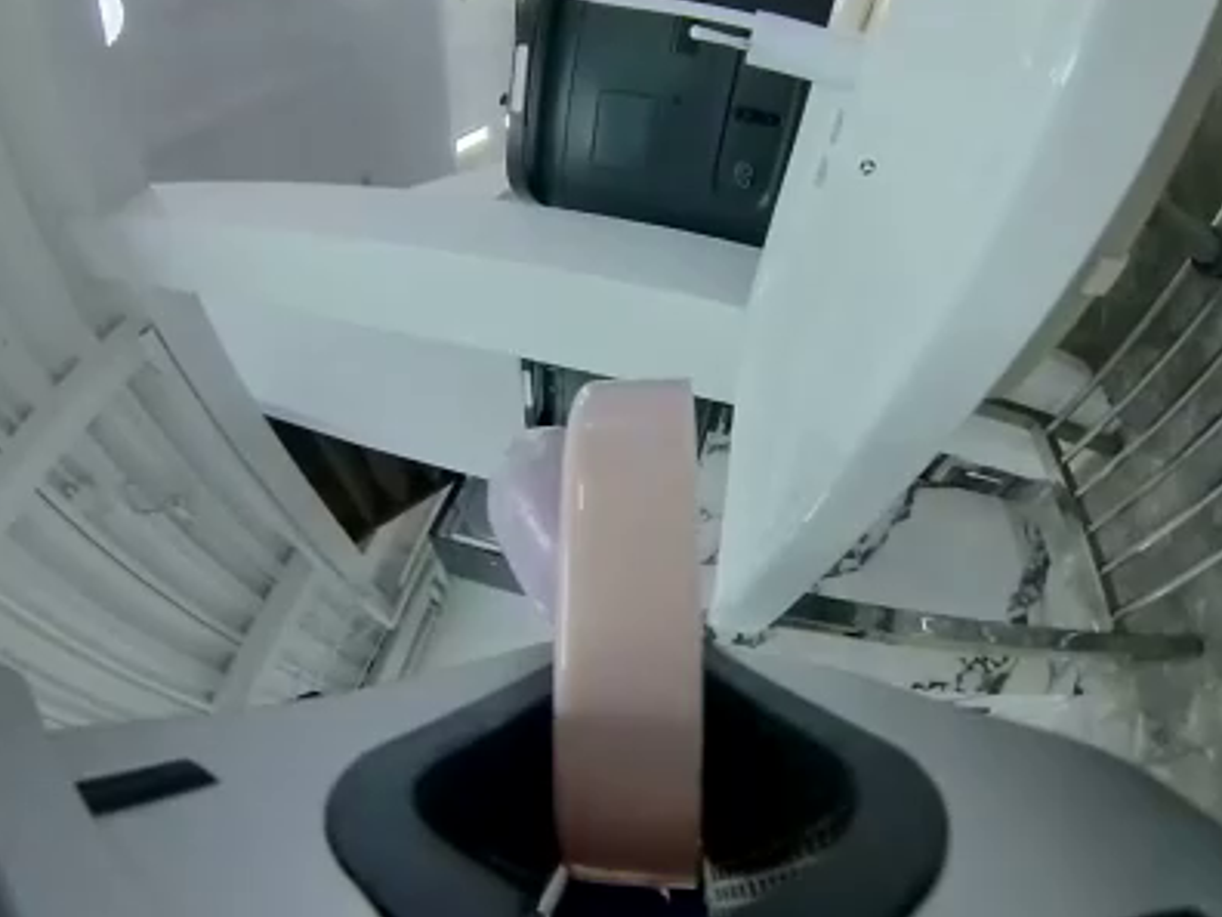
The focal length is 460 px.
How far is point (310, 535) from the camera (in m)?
2.247
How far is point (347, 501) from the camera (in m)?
2.579
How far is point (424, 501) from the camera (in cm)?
343.1
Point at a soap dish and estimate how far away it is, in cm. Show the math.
Pixel: (624, 594)
Edge pixels: (553, 634), (702, 634)
Apparent size = 702 - 553 = 149 px
Physical size: about 2.7 cm
Depth = focal length * physical size / apparent size = 460 * 2.7 / 149 = 8.3 cm
